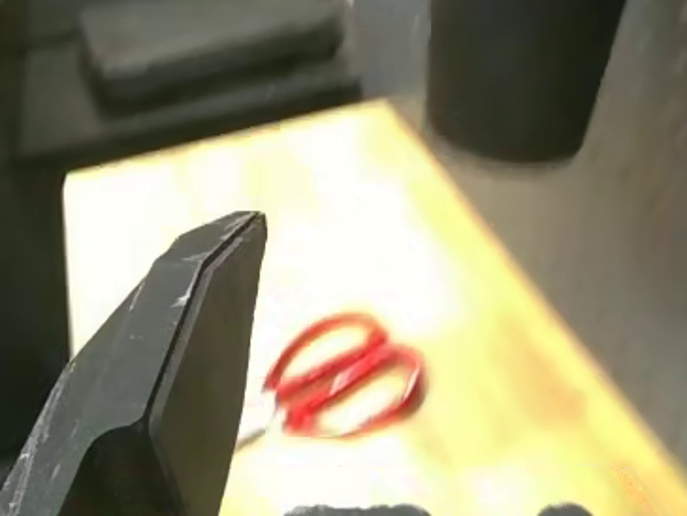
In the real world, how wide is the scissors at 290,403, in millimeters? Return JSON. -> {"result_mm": 95}
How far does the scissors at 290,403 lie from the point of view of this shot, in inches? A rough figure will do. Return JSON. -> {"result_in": 17}
